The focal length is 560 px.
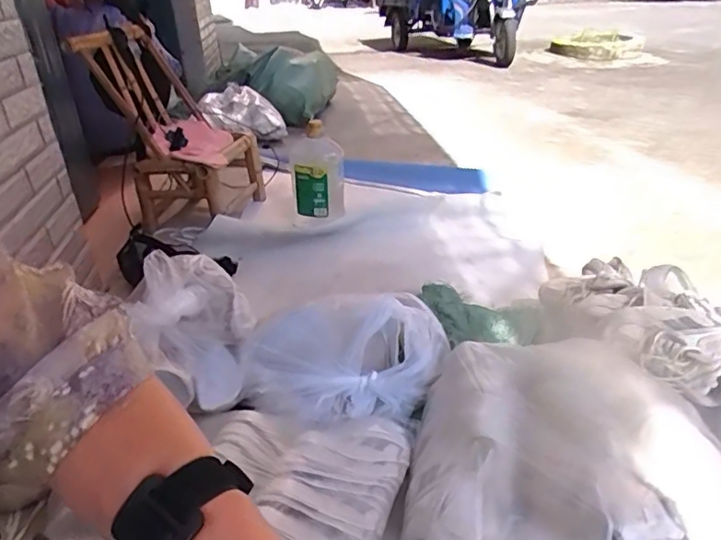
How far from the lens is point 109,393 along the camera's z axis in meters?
0.268

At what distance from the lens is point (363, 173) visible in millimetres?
2313

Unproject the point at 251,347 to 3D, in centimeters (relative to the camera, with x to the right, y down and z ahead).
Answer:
(-18.4, 13.1, 93.5)

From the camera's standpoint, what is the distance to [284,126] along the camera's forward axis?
2.684 meters

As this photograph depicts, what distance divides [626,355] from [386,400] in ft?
1.307

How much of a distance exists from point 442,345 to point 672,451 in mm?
379

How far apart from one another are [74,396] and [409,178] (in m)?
2.035

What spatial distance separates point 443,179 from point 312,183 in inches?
24.42

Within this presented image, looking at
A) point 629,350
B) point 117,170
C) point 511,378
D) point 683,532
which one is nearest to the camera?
point 683,532

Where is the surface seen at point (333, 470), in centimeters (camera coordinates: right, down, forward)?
(-3.6, 26.9, 74.2)

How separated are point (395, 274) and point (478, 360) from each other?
25.92 inches

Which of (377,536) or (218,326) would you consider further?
(218,326)

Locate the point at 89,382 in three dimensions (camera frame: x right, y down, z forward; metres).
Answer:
(-0.132, 0.055, 0.266)

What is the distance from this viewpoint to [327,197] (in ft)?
5.693

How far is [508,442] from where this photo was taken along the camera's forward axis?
0.759 m

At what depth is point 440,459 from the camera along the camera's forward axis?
2.610 ft

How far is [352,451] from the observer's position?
784 millimetres

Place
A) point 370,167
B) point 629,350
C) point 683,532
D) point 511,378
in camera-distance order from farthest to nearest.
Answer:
point 370,167, point 629,350, point 511,378, point 683,532

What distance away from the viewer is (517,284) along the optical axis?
5.189 ft

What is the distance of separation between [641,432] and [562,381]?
12.3cm

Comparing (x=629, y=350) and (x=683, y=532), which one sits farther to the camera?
(x=629, y=350)

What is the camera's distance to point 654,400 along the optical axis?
0.844 m

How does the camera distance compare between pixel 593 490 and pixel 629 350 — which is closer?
pixel 593 490
